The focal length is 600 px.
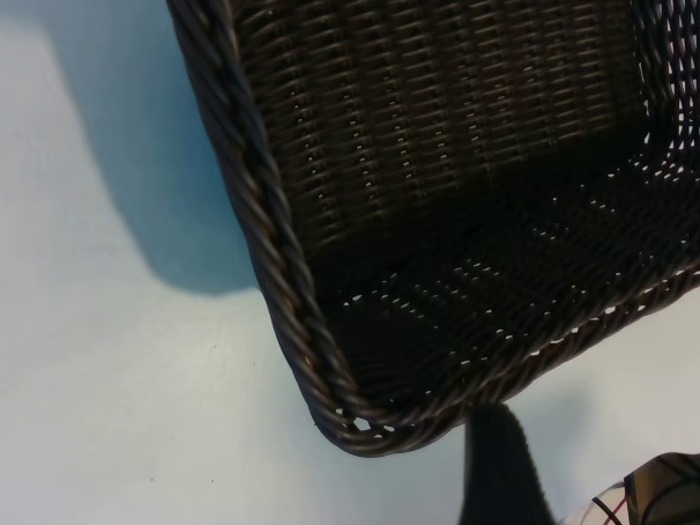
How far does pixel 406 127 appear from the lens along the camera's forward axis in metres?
0.250

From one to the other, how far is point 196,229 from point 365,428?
0.322ft

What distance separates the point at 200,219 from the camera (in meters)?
0.228

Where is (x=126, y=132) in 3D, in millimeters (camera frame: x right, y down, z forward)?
(-78, -45, 208)

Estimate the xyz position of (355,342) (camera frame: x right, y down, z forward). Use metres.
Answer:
(0.002, 0.030, 0.228)

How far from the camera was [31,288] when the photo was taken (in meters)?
0.204

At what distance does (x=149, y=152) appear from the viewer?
21.3cm

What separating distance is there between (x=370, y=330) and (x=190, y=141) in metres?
0.098

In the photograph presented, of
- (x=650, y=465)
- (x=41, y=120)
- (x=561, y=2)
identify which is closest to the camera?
(x=41, y=120)

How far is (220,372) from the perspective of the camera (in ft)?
0.815

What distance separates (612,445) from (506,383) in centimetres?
24.8

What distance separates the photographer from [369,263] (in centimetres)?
25.6

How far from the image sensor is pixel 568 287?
23.1cm

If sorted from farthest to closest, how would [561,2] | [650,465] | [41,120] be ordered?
1. [650,465]
2. [561,2]
3. [41,120]

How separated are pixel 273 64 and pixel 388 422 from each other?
0.435 feet

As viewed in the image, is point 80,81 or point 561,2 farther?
point 561,2

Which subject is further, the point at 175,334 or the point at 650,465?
the point at 650,465

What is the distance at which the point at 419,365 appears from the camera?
210 mm

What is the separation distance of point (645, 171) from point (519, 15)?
0.324 feet

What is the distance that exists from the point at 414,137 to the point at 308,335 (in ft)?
0.375

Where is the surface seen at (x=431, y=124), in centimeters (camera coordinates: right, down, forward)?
(3.5, -5.9, 25.5)

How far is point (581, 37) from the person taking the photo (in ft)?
0.915

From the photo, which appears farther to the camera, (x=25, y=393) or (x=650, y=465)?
(x=650, y=465)
